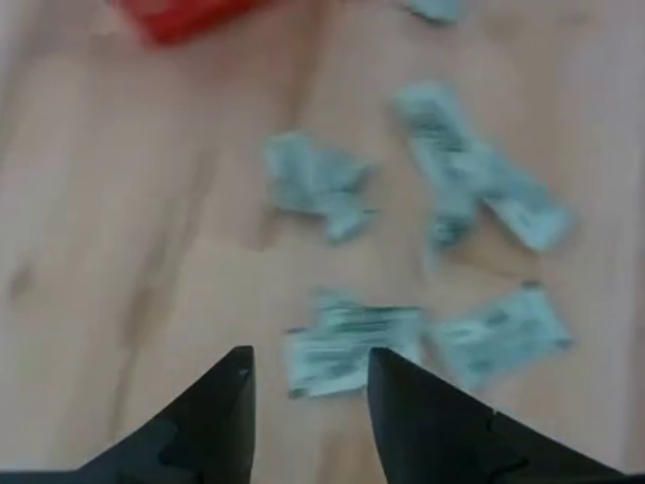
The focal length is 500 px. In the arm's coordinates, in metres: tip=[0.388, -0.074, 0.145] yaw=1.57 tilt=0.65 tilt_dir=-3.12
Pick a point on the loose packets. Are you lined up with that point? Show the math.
Loose packets: pixel (353, 342)
Spot straight below the gripper: (293, 404)
Offset right in the picture ≈ 0.028 m
Offset up in the picture ≈ 0.027 m
Picture right, in the arm's axes = (cos(yaw), sin(yaw)) = (cos(1.57), sin(1.57)) = (0.001, 1.000)
Picture up, in the arm's axes = (-sin(yaw), cos(yaw)) = (-1.000, 0.001)
Move = offset right × picture right + offset up × picture up = 0.028 × (0.001, 1.000) + 0.027 × (-1.000, 0.001) = (-0.027, 0.028) m
New position = tip + move = (0.388, -0.074) + (-0.027, 0.028) = (0.361, -0.046) m
Length of the move = √((-0.027)² + 0.028²) = 0.039 m
Lined up (within 0.02 m)? 0.039 ≥ 0.02, so no
